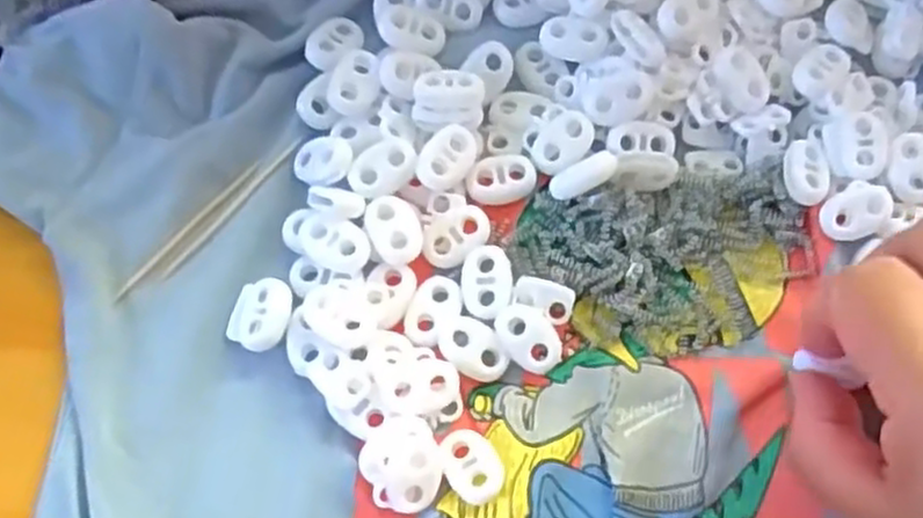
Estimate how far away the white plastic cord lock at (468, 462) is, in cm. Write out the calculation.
Opposite edges: (471, 429), (471, 504)
Real span ≈ 2.1 cm
Apparent span = 504 − 429 = 75 px
Focal length ≈ 830 px
Distance from the camera = focal length × real span / apparent span = 830 × 2.1 / 75 = 23.2 cm
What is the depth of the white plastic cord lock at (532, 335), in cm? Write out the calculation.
Opposite edges: (508, 306), (551, 370)
Real span ≈ 2.3 cm
Apparent span = √((551 − 508)² + (370 − 306)²) = 77 px
Distance from the camera = focal length × real span / apparent span = 830 × 2.3 / 77 = 24.8 cm
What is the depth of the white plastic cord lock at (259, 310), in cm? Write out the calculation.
Opposite edges: (276, 278), (248, 349)
Real span ≈ 2.3 cm
Apparent span = √((276 − 248)² + (349 − 278)²) = 76 px
Distance from the camera = focal length × real span / apparent span = 830 × 2.3 / 76 = 25.1 cm
